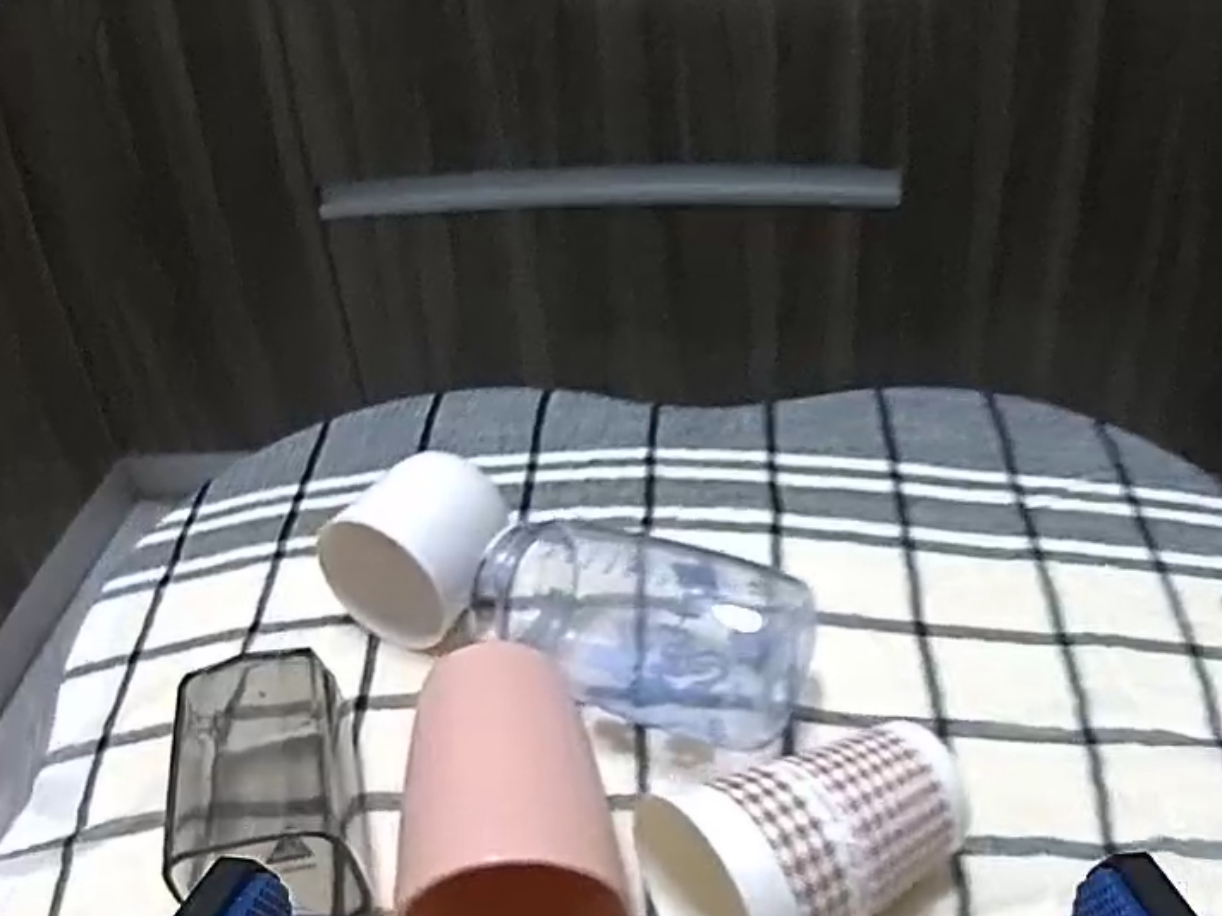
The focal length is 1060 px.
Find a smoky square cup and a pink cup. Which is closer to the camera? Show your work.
Smoky square cup: at (268, 781), depth ≈ 38.6 cm
Pink cup: at (507, 815), depth ≈ 30.8 cm
Depths: 30.8 < 38.6
Closer to the camera: pink cup
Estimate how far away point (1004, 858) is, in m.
0.361
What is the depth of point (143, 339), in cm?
115.9
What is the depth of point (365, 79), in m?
0.927
